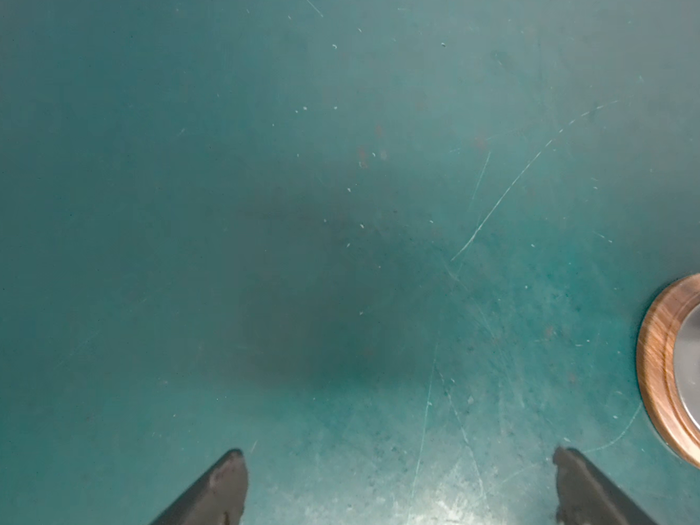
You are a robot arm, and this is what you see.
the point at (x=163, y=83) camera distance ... 7.2 inches
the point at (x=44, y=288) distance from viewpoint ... 6.6 inches
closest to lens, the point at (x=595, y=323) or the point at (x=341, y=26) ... the point at (x=595, y=323)
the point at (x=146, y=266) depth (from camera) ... 6.6 inches
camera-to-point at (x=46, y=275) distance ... 6.6 inches
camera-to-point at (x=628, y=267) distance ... 6.4 inches
